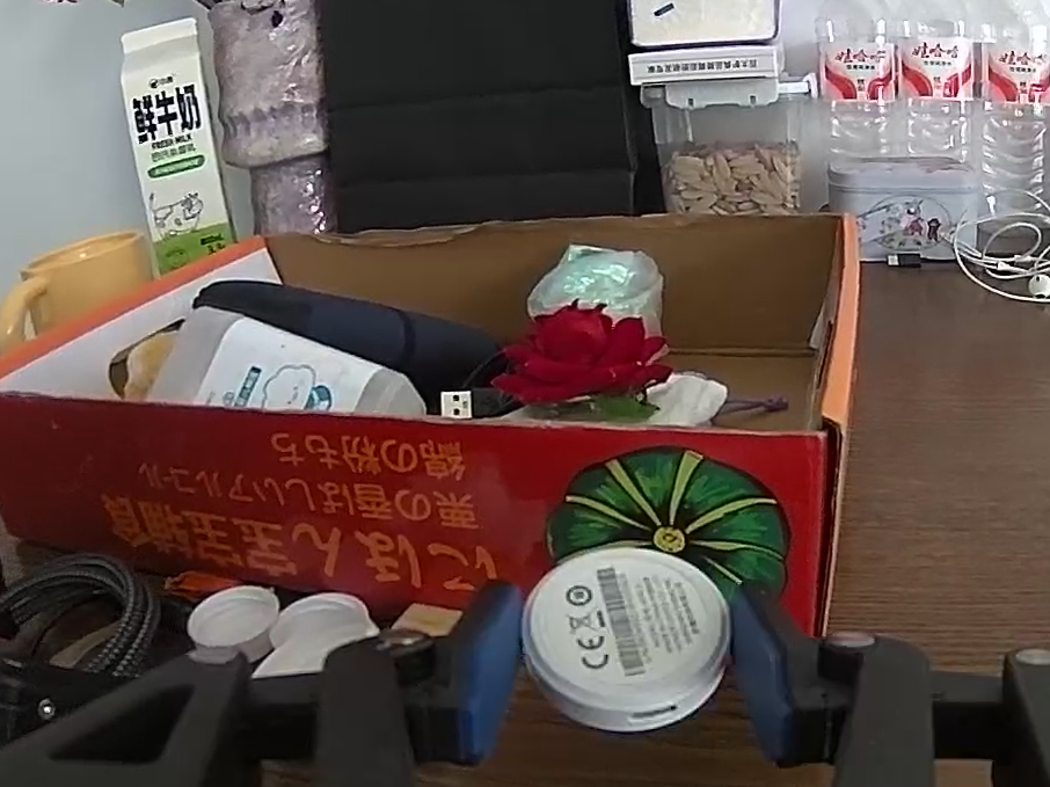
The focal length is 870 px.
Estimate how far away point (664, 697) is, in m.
0.12
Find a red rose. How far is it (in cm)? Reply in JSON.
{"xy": [582, 352], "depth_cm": 29.0}
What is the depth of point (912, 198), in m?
0.56
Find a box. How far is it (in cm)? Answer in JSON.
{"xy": [395, 515], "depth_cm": 22.3}
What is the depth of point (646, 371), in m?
0.29
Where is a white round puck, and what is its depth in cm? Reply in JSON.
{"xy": [621, 631], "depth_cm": 13.8}
